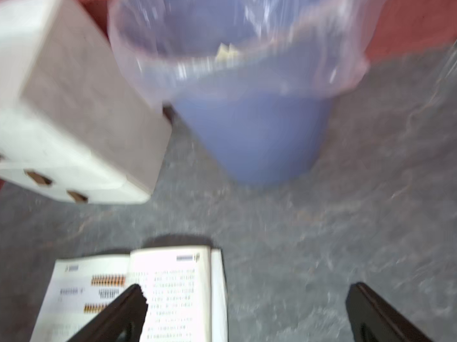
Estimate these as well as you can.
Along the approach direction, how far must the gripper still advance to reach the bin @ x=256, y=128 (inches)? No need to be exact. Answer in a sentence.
The gripper's remaining advance to be level with the bin @ x=256, y=128 is 6 in.

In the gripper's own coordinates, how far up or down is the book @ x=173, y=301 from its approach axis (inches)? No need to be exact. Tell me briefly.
You'd move 9 in down.

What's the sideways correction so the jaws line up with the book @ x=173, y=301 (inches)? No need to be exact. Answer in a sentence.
Centering the tool tip on the book @ x=173, y=301 calls for a sideways translation of 4 in to the left.

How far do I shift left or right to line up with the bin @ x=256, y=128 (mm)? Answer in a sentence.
The lateral shift required before the jaws line up with the bin @ x=256, y=128 is 12 mm to the right.

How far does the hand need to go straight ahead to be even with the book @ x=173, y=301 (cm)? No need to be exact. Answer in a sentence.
Counting only the direction the gripper points, the book @ x=173, y=301 is ahead of the jaw tips by 15 cm.

